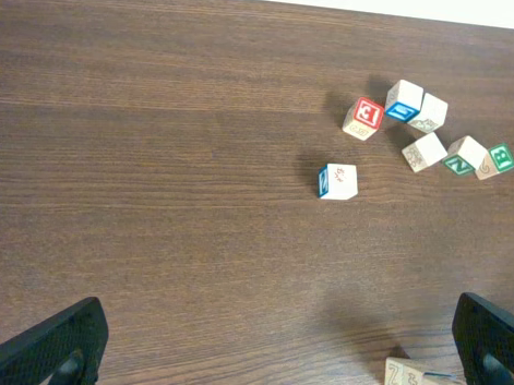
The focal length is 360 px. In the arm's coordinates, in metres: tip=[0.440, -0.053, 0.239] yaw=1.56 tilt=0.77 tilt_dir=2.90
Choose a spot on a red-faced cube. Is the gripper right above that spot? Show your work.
Red-faced cube: pixel (365, 113)
Spot straight below the gripper: (220, 299)
Offset right in the picture: about 0.141 m
Offset up in the picture: about 0.194 m
Picture right, in the arm's axes = (cos(yaw), sin(yaw)) = (cos(1.56), sin(1.56)) = (0.011, 1.000)
Picture up, in the arm's axes = (-sin(yaw), cos(yaw)) = (-1.000, 0.011)
Move = offset right * picture right + offset up * picture up = 0.141 * (0.011, 1.000) + 0.194 * (-1.000, 0.011) = (-0.192, 0.143) m
Target = tip + move = (0.440, -0.053) + (-0.192, 0.143) = (0.248, 0.090) m
Length of the move = sqrt((-0.192)^2 + 0.143^2) = 0.239 m
Lined up (within 0.02 m)? 0.239 >= 0.02, so no
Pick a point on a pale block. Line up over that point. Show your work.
Pale block: pixel (430, 118)
Spot straight below the gripper: (220, 299)
Offset right in the picture: about 0.223 m
Offset up in the picture: about 0.200 m
Picture right, in the arm's axes = (cos(yaw), sin(yaw)) = (cos(1.56), sin(1.56)) = (0.011, 1.000)
Picture up, in the arm's axes = (-sin(yaw), cos(yaw)) = (-1.000, 0.011)
Move = offset right * picture right + offset up * picture up = 0.223 * (0.011, 1.000) + 0.200 * (-1.000, 0.011) = (-0.198, 0.225) m
Target = tip + move = (0.440, -0.053) + (-0.198, 0.225) = (0.242, 0.172) m
Length of the move = sqrt((-0.198)^2 + 0.225^2) = 0.300 m
Already lined up (within 0.02 m)? 0.300 >= 0.02, so no
